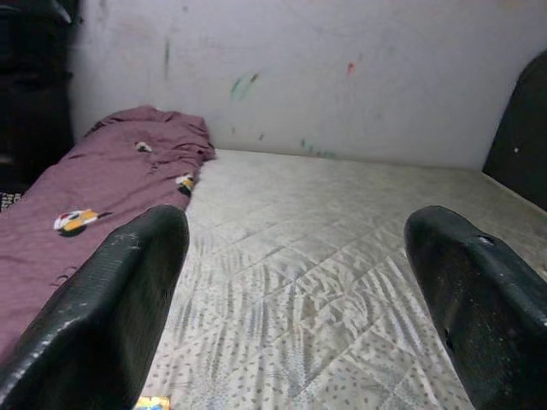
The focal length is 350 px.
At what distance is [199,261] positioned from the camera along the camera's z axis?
77.1 cm

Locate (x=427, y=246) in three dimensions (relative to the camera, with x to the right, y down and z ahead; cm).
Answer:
(3.9, 1.1, 8.9)

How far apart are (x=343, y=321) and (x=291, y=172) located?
29.20 inches

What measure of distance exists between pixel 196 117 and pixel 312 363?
3.607ft

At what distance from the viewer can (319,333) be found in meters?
0.623

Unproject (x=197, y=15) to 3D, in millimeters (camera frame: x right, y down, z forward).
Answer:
(-284, -692, 1266)

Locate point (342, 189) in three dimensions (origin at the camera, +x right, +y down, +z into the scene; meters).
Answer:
(0.237, -0.055, 1.220)

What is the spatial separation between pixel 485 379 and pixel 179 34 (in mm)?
1449

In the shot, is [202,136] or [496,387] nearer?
[496,387]

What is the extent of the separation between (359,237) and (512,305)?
896 mm

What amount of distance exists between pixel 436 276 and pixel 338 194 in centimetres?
110.7

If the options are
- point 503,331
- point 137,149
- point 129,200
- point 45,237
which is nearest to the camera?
point 503,331

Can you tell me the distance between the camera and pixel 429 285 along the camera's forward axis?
89mm

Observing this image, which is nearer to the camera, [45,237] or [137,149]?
[45,237]

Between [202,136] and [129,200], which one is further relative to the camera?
[202,136]

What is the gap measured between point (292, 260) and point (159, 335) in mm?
739

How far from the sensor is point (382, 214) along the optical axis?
107.8 cm

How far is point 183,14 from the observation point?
1.262 m

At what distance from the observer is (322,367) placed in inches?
22.06

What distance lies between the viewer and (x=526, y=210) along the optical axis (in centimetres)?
123.2

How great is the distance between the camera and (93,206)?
89.2 centimetres

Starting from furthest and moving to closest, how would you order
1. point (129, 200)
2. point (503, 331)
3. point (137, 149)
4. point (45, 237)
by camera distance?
point (137, 149)
point (129, 200)
point (45, 237)
point (503, 331)

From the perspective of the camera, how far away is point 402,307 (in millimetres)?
705
